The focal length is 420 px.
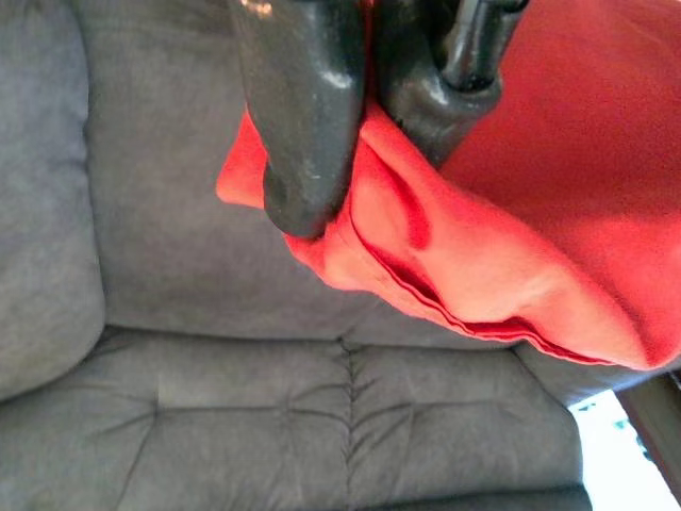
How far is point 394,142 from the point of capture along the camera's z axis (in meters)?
0.058

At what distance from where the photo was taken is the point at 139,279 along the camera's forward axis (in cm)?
60.0

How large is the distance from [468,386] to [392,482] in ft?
0.902

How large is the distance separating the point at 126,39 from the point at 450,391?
0.893 metres

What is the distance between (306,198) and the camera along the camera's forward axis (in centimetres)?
6.7

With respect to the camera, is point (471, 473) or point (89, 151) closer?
point (89, 151)

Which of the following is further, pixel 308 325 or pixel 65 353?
pixel 308 325

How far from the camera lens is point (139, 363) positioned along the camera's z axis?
0.710 meters

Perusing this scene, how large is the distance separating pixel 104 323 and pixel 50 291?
0.224 meters

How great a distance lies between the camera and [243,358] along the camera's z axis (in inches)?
31.17

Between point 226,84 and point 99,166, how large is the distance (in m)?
0.164

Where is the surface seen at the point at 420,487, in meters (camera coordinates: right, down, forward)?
(0.165, 0.496, 0.888)

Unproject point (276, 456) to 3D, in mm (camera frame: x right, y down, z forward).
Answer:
(-124, 376, 778)

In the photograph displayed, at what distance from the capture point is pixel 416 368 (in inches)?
37.39

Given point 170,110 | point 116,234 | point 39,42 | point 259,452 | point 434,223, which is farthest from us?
point 259,452

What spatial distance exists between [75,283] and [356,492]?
0.661 meters

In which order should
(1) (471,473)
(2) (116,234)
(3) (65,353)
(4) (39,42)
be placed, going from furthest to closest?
(1) (471,473)
(3) (65,353)
(2) (116,234)
(4) (39,42)

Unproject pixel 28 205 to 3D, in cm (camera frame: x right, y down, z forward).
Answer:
(-29.2, -4.4, 38.9)

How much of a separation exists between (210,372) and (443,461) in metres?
0.539

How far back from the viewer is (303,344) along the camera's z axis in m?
0.865

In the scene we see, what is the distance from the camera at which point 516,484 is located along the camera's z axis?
974 millimetres

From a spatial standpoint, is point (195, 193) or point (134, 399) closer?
point (195, 193)

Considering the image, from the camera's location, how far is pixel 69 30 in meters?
0.343
